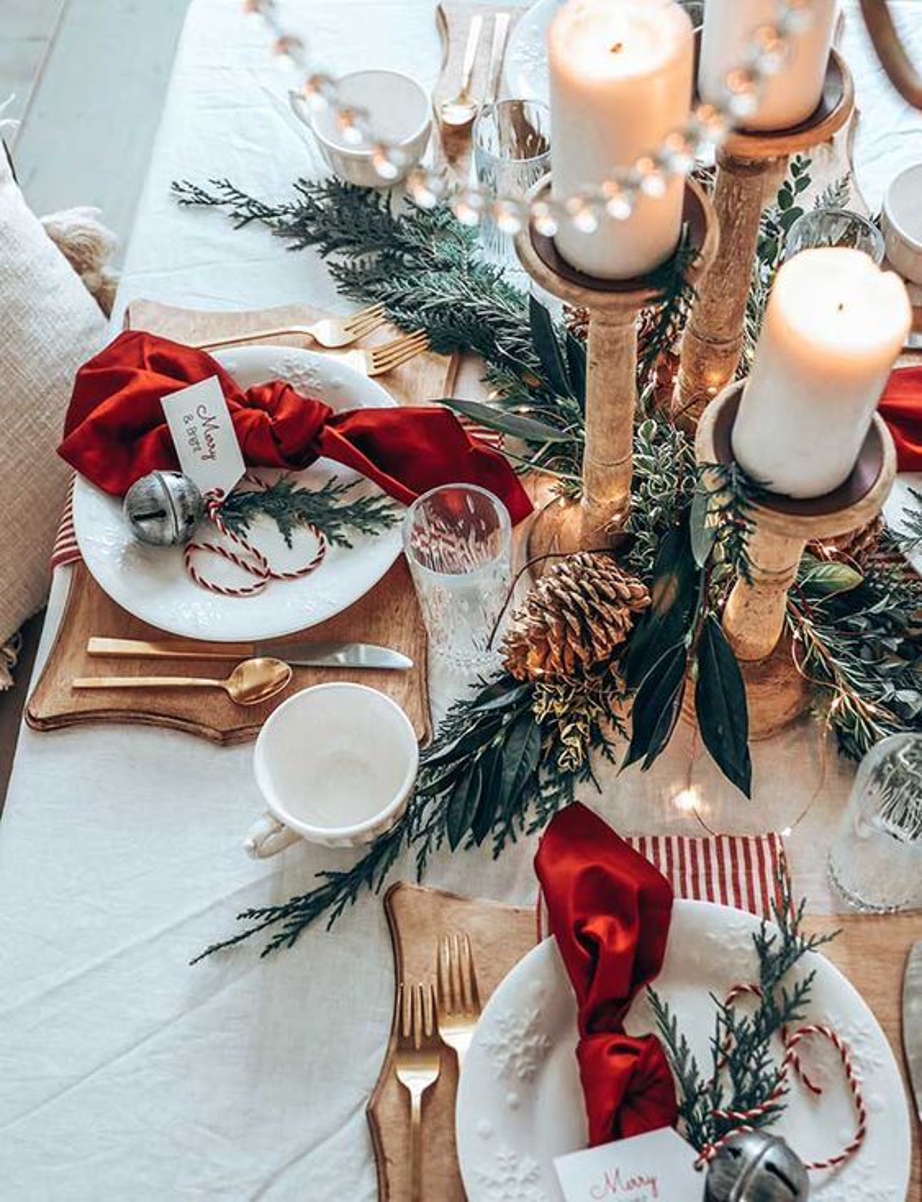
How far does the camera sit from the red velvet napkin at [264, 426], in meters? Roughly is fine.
1.40 m.
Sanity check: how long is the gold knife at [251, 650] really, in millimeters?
232 mm.
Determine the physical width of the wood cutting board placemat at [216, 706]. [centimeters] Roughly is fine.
34 cm.
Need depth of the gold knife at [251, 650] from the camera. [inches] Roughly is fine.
53 in.
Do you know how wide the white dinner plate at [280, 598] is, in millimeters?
269 mm.
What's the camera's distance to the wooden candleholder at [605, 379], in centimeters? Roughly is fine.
119 cm.
